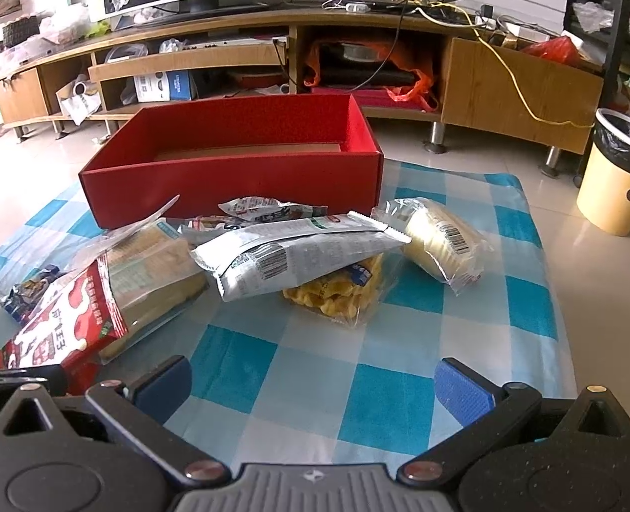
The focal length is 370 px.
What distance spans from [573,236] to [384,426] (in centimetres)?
84.9

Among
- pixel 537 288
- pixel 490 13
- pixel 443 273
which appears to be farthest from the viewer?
pixel 490 13

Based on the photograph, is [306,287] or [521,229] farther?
[521,229]

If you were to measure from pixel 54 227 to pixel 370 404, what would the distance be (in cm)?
39.0

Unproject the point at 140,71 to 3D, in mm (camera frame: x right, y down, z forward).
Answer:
(-535, -576, 962)

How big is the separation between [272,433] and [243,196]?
8.18 inches

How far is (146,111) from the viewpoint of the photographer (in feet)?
1.431

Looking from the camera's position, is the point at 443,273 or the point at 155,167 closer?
the point at 443,273

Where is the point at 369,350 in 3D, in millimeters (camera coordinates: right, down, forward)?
(37, 63, 243)

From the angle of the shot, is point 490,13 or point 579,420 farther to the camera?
point 490,13

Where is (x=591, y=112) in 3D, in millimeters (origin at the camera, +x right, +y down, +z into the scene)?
(723, -389, 728)

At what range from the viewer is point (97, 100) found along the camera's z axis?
110.6cm

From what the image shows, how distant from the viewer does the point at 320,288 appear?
247 mm

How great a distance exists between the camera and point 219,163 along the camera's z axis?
306 millimetres

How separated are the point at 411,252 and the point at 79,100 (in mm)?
1389

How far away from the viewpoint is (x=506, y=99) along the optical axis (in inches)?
31.41

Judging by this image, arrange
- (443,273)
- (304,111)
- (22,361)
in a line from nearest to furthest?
1. (22,361)
2. (443,273)
3. (304,111)

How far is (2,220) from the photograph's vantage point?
2.924ft

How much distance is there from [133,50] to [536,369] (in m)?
1.279

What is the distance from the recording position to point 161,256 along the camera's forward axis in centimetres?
25.7

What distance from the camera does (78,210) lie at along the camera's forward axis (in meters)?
0.382

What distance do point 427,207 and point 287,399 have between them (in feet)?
0.559

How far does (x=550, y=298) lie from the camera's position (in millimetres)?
282
